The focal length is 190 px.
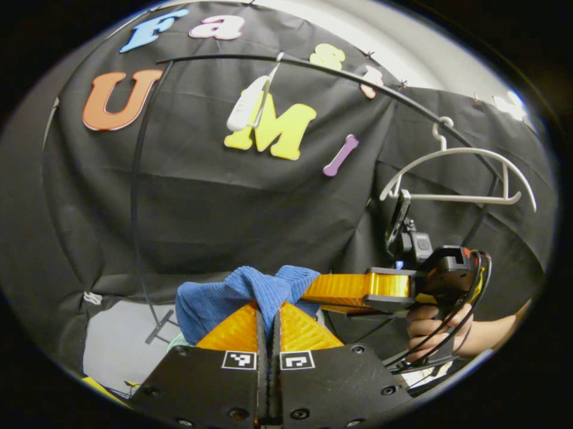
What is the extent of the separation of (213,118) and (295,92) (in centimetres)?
34.5

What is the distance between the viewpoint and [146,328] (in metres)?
0.704

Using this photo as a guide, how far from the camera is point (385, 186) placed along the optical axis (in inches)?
38.24

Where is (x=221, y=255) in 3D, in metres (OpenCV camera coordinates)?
(-0.331, 0.242, 0.917)

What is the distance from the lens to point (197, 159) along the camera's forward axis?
579mm

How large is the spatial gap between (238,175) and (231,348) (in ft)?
2.234

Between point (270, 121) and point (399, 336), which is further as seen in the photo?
point (399, 336)

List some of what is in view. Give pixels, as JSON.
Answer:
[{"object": "black rail", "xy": [342, 74]}, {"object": "pale grey floor", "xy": [120, 333]}, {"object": "blue knitted garment", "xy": [212, 301]}]

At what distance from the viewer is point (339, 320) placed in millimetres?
1219

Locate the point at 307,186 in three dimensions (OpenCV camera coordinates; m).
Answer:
(0.102, -0.151, 0.899)

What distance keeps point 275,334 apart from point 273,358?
0.024 metres

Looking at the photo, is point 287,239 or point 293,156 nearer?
point 293,156

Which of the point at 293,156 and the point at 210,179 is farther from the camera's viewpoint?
the point at 293,156

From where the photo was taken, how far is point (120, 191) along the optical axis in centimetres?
48.1

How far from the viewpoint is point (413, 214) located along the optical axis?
2.714 ft

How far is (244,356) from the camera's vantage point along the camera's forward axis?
6.2 cm

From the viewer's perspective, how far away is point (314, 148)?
0.785 m

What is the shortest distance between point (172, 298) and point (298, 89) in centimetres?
145.6
